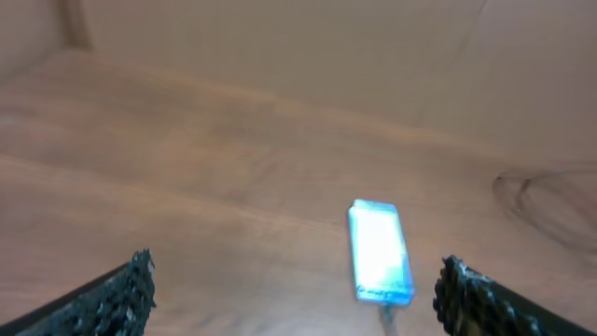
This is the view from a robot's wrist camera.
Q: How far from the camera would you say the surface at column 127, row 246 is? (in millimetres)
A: About 373 millimetres.
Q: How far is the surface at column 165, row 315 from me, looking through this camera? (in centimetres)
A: About 32.5 centimetres.
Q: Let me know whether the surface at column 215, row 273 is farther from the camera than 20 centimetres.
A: Yes.
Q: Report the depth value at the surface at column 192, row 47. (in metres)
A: About 0.687 metres.
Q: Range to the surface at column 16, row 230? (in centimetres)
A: About 35.9 centimetres.
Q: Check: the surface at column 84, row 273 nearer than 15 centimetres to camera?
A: No.
